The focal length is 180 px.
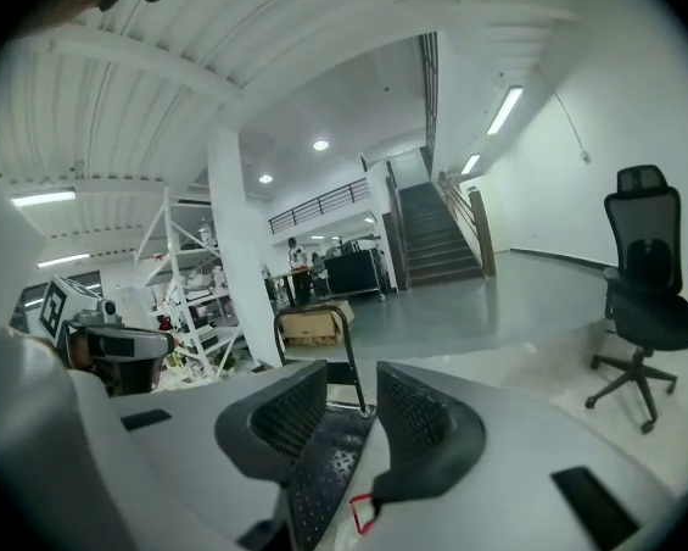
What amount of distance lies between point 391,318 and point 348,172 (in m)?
6.869

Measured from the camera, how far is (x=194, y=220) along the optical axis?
155.7 cm

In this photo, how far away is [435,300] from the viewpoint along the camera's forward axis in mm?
2069

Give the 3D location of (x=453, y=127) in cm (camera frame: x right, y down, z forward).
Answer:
(177.2, -242.5, 224.8)

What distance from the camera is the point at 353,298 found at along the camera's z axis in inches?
126.09

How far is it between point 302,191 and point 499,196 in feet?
24.097

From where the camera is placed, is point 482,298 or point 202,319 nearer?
point 202,319

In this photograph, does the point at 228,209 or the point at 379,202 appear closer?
the point at 228,209

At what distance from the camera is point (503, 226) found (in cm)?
354.3

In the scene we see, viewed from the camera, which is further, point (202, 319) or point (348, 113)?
point (348, 113)

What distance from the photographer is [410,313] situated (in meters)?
1.899

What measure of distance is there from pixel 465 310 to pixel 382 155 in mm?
7880

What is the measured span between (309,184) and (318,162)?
1.059 meters

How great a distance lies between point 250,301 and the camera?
60.70 inches

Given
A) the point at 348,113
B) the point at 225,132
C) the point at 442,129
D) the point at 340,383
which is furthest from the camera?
the point at 348,113

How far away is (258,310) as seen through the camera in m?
1.589

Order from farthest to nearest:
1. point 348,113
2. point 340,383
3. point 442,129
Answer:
1. point 348,113
2. point 442,129
3. point 340,383

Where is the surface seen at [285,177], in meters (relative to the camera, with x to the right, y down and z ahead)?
(-2.528, -4.206, 7.206)

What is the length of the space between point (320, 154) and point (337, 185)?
56.55 inches

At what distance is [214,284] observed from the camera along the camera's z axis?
5.201 ft

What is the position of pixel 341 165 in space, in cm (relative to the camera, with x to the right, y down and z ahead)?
(-12.2, -456.4, 696.0)

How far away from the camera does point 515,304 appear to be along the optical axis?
4.277ft

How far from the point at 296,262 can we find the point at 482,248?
151.12 inches
